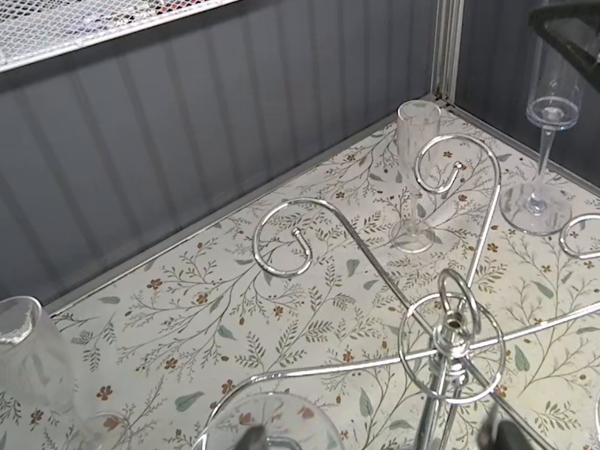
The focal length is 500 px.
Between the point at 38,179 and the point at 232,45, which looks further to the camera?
the point at 232,45

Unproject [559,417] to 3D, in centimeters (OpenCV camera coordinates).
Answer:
(29.1, 20.0, 53.9)

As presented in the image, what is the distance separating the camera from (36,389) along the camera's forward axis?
1.585 feet

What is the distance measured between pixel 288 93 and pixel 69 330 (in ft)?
1.427

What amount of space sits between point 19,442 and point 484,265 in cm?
58.8

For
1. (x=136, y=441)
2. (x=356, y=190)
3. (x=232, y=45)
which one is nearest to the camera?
(x=136, y=441)

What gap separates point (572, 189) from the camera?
0.758 meters

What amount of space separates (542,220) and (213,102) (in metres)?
0.529

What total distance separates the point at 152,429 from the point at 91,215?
0.934 ft

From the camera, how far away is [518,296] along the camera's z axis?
0.647m

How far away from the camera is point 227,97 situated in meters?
0.750

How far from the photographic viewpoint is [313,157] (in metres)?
0.894

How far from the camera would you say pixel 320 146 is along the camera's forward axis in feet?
3.038

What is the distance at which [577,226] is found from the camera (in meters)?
0.711

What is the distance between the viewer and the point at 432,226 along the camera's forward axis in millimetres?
750

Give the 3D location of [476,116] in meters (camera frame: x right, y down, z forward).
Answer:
(0.379, -0.217, 0.995)

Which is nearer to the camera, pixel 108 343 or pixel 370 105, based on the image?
pixel 108 343

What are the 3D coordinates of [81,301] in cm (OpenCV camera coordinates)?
(-28.5, 9.0, 74.0)

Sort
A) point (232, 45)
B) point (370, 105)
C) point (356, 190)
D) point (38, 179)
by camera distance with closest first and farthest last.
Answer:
point (38, 179), point (232, 45), point (356, 190), point (370, 105)

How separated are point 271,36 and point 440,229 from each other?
374 mm

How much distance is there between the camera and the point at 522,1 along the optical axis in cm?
77.3

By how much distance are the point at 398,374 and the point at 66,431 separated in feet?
1.223
